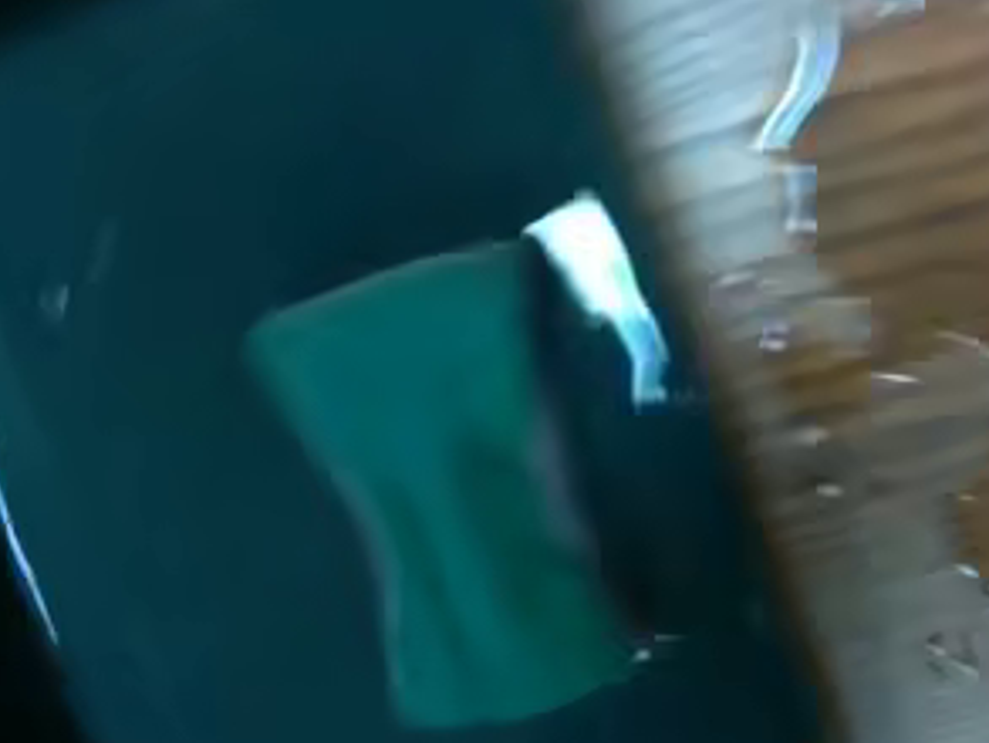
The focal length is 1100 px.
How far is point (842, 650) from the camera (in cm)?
23.2
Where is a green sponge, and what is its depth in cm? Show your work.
Pixel: (440, 511)
Endpoints: (384, 271), (493, 724)
Size in the image = sqrt((493 - 384)^2 + (724 - 271)^2) = 466 px
True size ≈ 10.1 cm
Depth = focal length * true size / size in the image = 1100 * 10.1 / 466 = 23.8 cm
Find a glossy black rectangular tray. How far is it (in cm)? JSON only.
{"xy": [55, 261], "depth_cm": 25.3}
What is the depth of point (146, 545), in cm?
26.3
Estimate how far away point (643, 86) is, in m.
0.219
